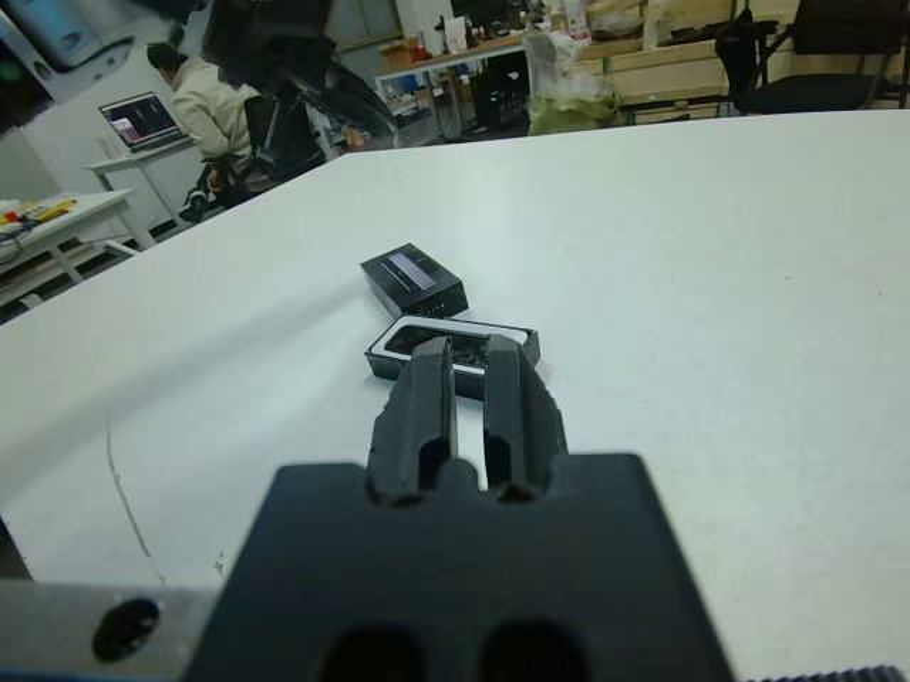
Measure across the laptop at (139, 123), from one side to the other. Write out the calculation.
Actual span ≈ 30.9 cm
Edge pixels: (119, 138), (163, 106)
Apparent span = √((163 - 119)² + (138 - 106)²) = 54 px
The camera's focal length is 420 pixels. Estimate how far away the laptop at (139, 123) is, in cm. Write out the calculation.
Depth = focal length · actual span / apparent span = 420 · 30.9 / 54 = 240.3 cm
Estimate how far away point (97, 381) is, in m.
0.375
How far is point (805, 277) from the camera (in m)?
0.276
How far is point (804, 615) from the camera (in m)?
0.139
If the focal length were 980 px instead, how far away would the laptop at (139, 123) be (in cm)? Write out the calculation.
Depth = focal length · actual span / apparent span = 980 · 30.9 / 54 = 560.8 cm
